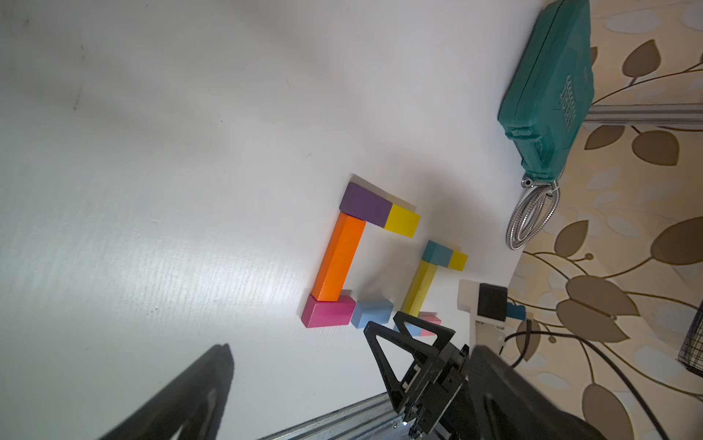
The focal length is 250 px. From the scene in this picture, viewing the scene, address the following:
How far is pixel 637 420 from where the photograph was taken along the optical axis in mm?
533

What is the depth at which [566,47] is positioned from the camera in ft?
1.140

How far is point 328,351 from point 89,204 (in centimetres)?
26.2

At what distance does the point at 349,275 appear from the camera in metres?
0.291

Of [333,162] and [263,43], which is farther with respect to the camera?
[333,162]

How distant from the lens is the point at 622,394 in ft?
1.818

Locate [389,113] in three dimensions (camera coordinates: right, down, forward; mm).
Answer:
(40, -104, 257)

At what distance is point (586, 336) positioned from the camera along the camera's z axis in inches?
24.14

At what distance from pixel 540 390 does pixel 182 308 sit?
0.869 metres

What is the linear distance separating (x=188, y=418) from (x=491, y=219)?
0.535m

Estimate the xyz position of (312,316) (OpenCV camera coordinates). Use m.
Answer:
(-0.040, 0.094, 0.254)

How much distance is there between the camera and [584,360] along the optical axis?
23.92 inches

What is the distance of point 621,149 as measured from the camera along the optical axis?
0.636 metres

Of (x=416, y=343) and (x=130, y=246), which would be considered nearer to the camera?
(x=130, y=246)

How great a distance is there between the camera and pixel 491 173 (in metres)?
0.435

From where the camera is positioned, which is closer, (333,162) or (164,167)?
(164,167)

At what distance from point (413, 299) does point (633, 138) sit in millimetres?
739

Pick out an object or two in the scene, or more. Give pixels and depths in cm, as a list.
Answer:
- teal block [438,253]: 37.4 cm
- yellow bar [418,285]: 37.3 cm
